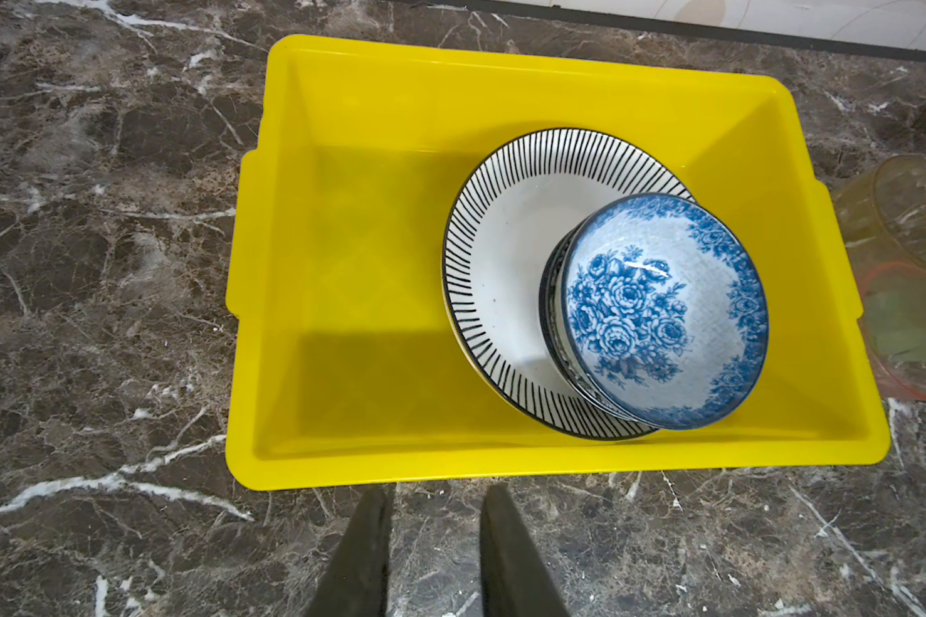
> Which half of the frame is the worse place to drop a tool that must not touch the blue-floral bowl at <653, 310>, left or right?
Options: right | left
right
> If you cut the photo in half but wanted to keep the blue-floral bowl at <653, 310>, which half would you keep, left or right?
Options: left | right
right
